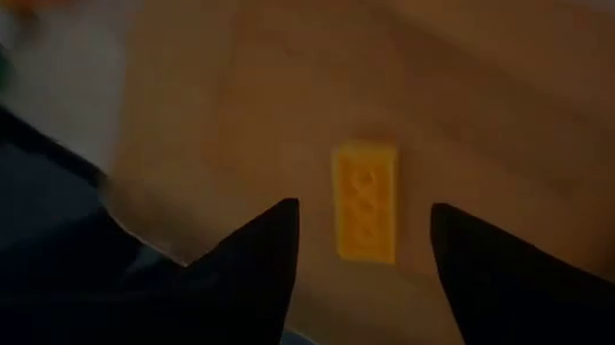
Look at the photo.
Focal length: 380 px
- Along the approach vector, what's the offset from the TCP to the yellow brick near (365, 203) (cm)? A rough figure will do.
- Close to 9 centimeters.
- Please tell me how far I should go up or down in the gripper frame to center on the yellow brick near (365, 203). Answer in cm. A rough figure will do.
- It's 4 centimeters down in the gripper's frame.
